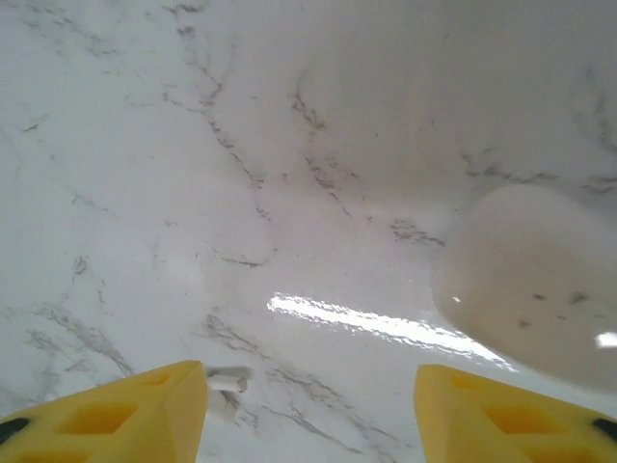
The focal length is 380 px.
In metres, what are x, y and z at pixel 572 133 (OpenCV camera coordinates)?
(0.066, -0.025, 0.095)

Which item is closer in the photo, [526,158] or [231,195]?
[526,158]

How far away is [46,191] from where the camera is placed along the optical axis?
191 millimetres

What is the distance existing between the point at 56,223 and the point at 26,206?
0.94 inches

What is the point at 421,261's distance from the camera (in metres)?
0.121

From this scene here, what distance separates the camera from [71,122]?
0.168 metres

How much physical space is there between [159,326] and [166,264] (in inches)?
1.44

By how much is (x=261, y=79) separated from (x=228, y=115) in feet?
0.060

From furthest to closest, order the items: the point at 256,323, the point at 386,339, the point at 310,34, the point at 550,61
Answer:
the point at 256,323 > the point at 386,339 > the point at 310,34 > the point at 550,61

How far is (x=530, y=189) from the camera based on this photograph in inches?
4.02

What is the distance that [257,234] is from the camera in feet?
0.473

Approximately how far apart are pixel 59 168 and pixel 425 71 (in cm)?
17.3

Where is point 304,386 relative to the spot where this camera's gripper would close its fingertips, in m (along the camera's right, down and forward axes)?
(-0.004, 0.029, 0.064)

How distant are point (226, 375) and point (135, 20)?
0.153m

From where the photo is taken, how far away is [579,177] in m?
0.097

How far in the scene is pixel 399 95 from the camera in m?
0.109

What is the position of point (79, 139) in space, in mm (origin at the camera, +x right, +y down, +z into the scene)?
(-105, -42, 170)

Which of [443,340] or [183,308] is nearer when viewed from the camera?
[443,340]

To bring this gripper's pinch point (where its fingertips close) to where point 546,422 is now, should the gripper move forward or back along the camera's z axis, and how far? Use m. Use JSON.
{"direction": "back", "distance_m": 0.028}

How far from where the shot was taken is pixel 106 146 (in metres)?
0.164

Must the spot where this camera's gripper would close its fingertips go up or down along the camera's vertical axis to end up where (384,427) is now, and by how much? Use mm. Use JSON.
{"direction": "down", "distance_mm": 41}

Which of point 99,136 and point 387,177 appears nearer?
point 387,177

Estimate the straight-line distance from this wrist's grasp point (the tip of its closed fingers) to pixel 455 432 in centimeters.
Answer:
3.6

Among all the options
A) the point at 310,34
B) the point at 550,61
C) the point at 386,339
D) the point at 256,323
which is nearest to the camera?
the point at 550,61

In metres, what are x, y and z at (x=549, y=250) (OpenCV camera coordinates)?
(0.067, 0.005, 0.104)

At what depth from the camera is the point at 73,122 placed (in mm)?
168

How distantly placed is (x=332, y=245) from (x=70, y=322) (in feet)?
0.582
